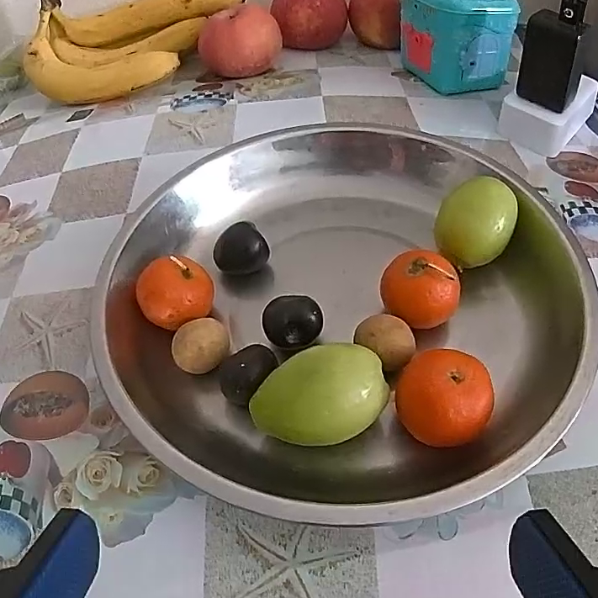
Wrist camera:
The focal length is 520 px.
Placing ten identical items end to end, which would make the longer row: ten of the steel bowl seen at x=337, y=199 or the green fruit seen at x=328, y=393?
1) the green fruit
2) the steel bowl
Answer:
2)
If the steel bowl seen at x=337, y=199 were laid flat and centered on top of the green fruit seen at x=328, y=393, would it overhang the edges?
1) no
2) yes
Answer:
2)
